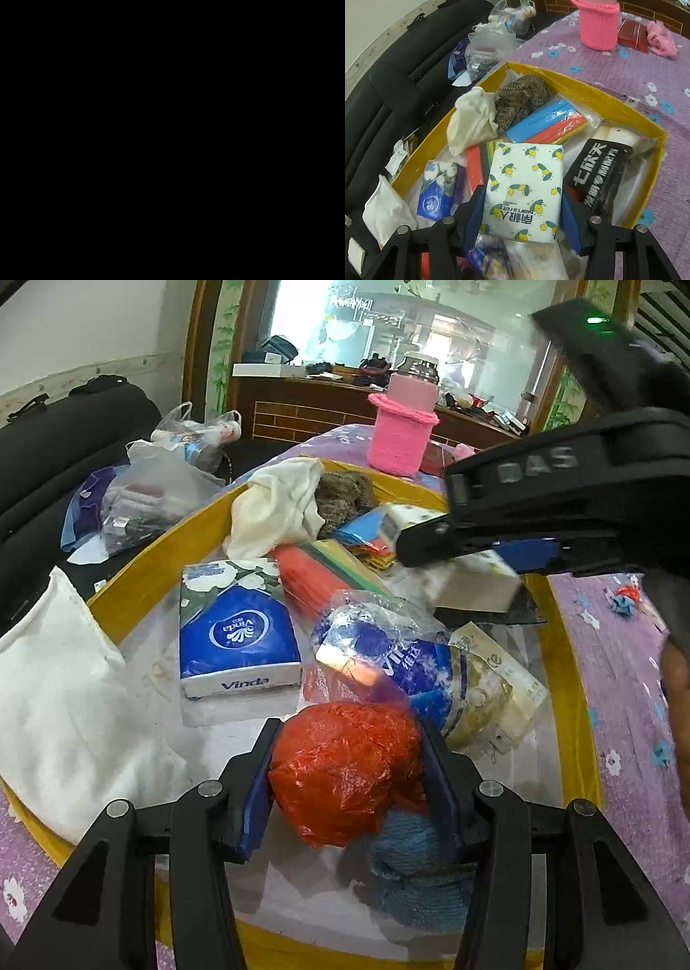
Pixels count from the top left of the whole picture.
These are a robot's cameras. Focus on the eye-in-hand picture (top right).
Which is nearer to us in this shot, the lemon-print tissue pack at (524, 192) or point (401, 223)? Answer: lemon-print tissue pack at (524, 192)
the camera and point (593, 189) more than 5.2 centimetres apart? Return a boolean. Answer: true
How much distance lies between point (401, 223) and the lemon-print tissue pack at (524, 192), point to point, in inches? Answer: 6.8
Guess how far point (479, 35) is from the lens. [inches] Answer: 28.4
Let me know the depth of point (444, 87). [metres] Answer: 0.889
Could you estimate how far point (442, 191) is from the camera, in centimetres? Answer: 16.1
